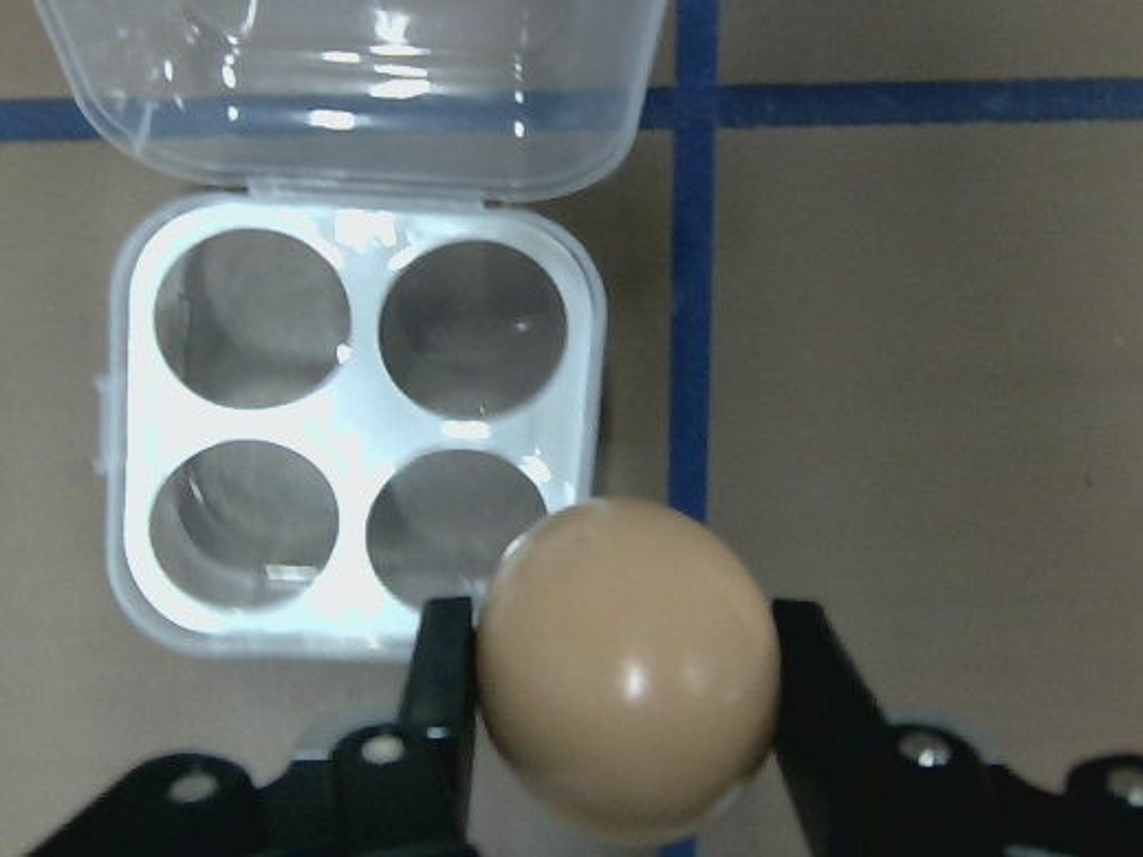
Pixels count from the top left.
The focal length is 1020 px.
| width of the small white four-cup egg tray in scene | 0.107 metres |
| distance from the brown egg seen at column 626, row 642 to the small white four-cup egg tray seen at column 351, row 393 | 0.105 metres |
| deeper object, the small white four-cup egg tray vs the brown egg | the small white four-cup egg tray |
| the brown egg width across | 0.044 metres |
